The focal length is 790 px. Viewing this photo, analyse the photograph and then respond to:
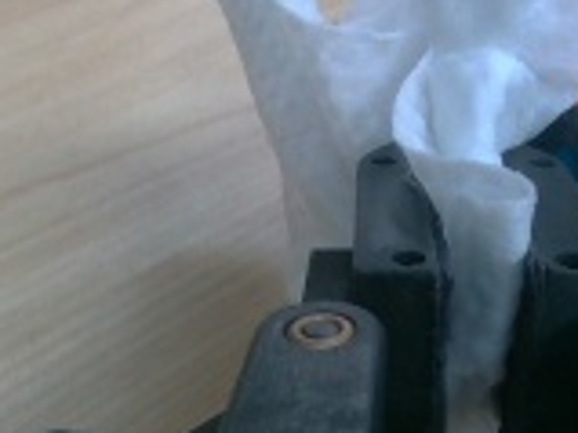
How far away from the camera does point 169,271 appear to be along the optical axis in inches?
6.38

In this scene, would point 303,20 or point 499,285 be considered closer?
point 499,285

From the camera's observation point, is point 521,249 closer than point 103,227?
Yes

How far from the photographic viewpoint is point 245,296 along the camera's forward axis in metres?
0.162

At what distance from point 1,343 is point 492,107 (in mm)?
103

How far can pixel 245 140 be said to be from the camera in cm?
18.3

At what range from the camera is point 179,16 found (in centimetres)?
19.8

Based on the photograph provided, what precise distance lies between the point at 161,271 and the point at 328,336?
0.094m

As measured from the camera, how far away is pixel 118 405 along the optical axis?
14.6 centimetres

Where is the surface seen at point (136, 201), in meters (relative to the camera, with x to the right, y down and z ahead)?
(-0.031, -0.003, 0.169)

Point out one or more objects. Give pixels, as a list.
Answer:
- crumpled white wipe (438, 52)

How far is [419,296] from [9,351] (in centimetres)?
9.7

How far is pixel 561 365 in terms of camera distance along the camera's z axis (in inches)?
2.86

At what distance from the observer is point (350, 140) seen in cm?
9.7

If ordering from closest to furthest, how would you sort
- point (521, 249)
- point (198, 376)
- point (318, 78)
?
1. point (521, 249)
2. point (318, 78)
3. point (198, 376)

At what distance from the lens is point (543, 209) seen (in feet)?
0.265

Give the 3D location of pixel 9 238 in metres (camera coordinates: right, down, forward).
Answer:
(-0.053, 0.004, 0.159)

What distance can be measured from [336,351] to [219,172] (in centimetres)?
11.3
